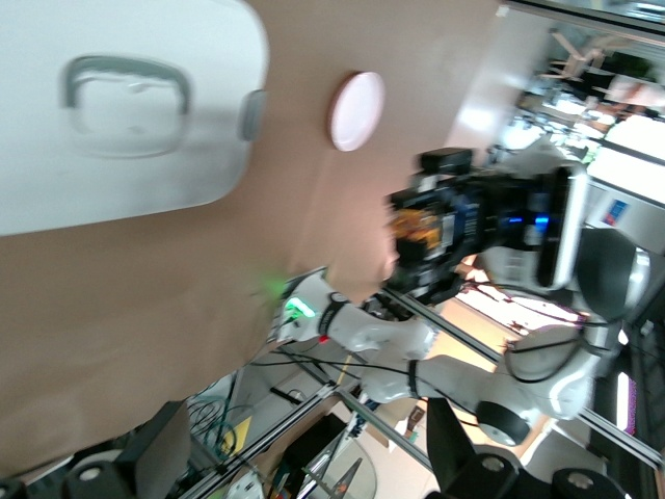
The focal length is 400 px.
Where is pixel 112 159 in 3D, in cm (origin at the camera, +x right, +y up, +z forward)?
(-22.9, 9.7, 41.0)

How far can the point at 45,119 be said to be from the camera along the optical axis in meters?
0.343

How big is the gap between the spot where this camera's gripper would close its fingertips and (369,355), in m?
0.937

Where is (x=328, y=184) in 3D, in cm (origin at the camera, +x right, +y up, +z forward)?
(-1.8, 18.0, 104.5)

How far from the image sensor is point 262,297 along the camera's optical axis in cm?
105.4

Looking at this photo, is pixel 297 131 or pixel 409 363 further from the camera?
pixel 409 363

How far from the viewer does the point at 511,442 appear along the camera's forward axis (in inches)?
26.33

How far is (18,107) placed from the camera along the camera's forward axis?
12.73 inches

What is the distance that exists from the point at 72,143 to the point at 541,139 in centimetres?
48.2

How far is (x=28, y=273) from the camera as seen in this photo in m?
0.541

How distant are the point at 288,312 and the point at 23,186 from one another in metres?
0.871

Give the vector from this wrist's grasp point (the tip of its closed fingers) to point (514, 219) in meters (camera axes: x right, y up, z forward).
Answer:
(0.173, 0.093, 0.200)

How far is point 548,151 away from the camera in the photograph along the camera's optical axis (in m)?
0.416

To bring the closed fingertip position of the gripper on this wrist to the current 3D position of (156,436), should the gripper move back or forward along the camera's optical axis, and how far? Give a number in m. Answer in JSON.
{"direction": "back", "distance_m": 0.040}

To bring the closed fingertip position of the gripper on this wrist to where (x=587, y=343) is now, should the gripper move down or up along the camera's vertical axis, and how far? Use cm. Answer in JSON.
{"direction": "down", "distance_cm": 6.5}

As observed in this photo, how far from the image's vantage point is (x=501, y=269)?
403mm

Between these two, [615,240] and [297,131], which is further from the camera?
[297,131]

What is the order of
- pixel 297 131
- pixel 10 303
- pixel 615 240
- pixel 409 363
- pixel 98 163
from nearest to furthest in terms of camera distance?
pixel 98 163, pixel 615 240, pixel 10 303, pixel 297 131, pixel 409 363

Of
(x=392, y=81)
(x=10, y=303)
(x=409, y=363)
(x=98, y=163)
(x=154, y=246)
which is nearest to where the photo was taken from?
(x=98, y=163)

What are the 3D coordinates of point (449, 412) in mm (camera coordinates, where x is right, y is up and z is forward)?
(38, -53, 134)

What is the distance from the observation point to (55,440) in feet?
2.352

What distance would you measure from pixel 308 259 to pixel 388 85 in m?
0.513

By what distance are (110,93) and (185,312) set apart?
542 mm

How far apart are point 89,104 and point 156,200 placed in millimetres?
134

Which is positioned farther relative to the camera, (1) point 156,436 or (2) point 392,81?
(2) point 392,81

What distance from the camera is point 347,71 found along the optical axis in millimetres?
875

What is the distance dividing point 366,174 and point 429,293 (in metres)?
0.852
